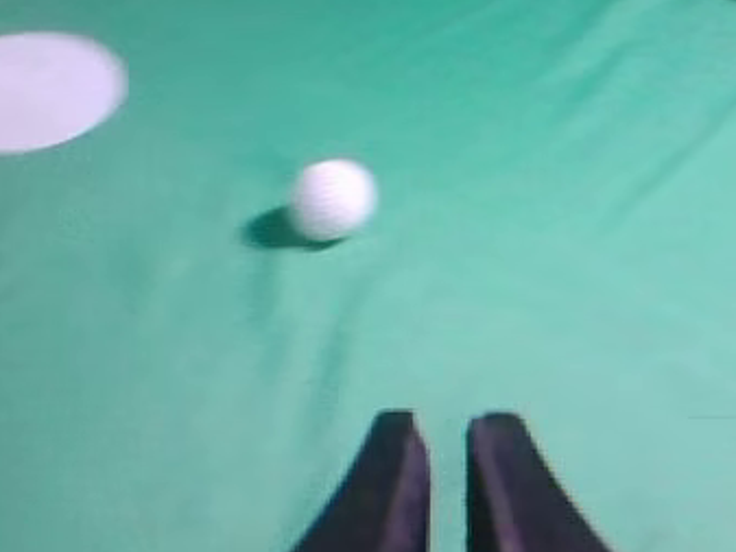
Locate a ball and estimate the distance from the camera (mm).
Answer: (328, 199), 538 millimeters
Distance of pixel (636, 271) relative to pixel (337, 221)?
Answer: 152 millimeters
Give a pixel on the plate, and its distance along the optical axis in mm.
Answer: (16, 94), 684 millimeters
